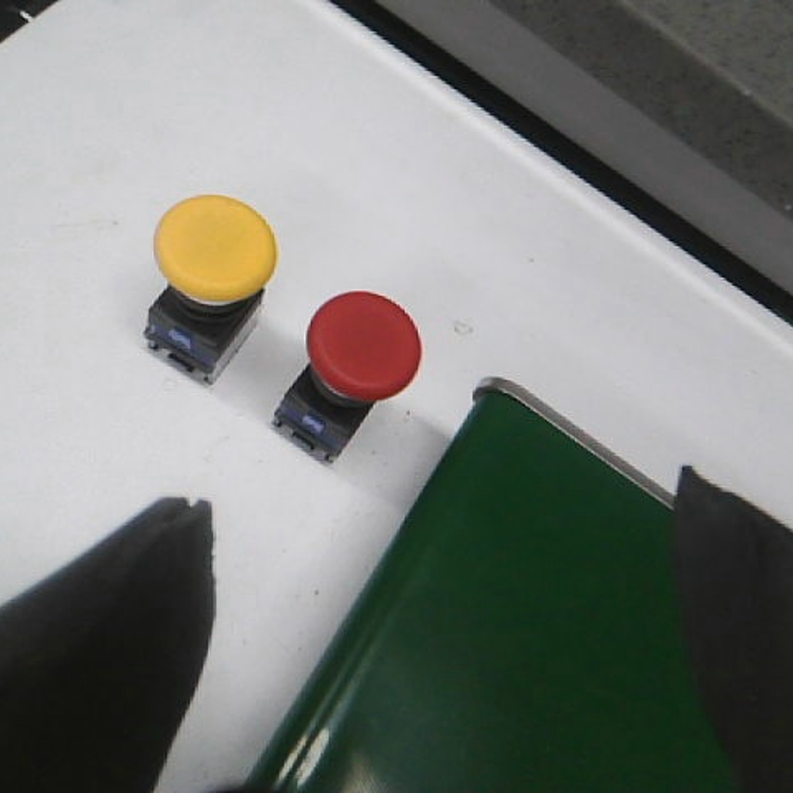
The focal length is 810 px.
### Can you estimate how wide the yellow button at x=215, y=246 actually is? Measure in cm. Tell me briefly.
Close to 3.7 cm.

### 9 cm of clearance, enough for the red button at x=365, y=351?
Yes

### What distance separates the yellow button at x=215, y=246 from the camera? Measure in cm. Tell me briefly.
Approximately 26.1 cm.

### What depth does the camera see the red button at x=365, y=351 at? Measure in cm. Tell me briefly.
Somewhere near 26.2 cm.

